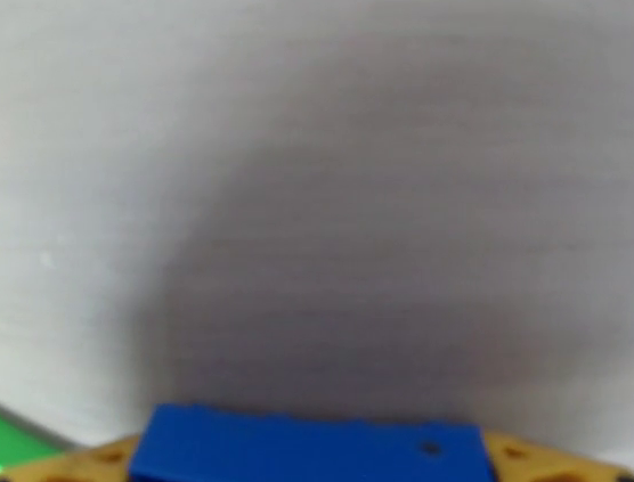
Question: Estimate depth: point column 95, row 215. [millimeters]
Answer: 76

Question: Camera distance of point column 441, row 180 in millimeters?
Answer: 69

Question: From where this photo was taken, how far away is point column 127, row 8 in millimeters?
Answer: 62

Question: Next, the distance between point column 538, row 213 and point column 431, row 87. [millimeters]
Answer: 27

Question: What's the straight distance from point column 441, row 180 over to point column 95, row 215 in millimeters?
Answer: 58

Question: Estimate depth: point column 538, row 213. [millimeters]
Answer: 70

